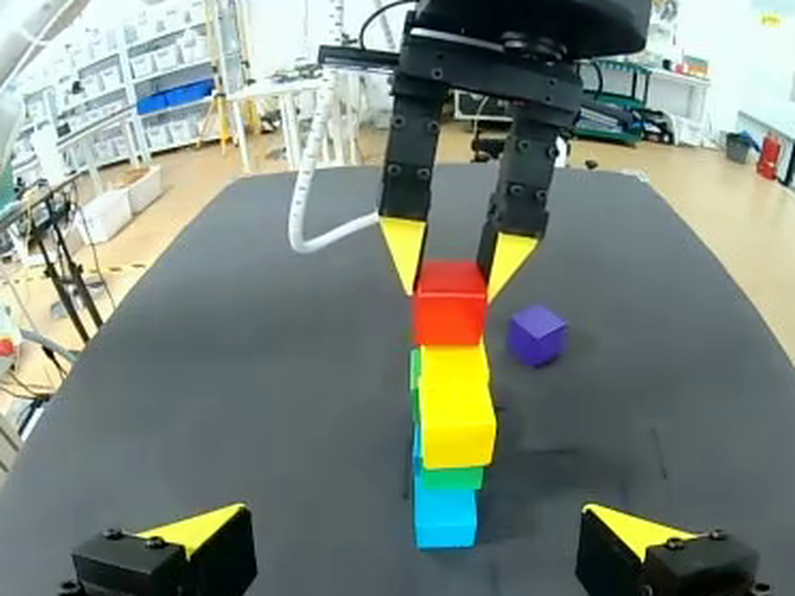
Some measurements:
To be horizontally centred in the wrist-camera photo, does the purple cube located at column 535, row 327 need to move right or left?
left

Is the width of the purple cube located at column 535, row 327 over 6 centimeters? Write 1 for yes and 0 for no.
0

is the red cube located at column 449, row 293 more than 5 centimeters across
Write 1 for yes and 0 for no.
0

Given the location of the yellow cube located at column 454, row 406, what camera-frame translation (left/right, up/down, forward/back) would bring the red cube located at column 449, row 293 to it? (in centimetres) A rough figure will do.
0 to the right / 5 down / 1 back

Considering only width, is the yellow cube located at column 454, row 406 too wide to pass between fingers opened to 6.8 centimeters? Write 1 for yes and 0 for no.
0

quick depth q: does the purple cube located at column 535, row 327 need to go farther from the cam or closer to the cam to get to the yellow cube located at column 454, row 406?
closer

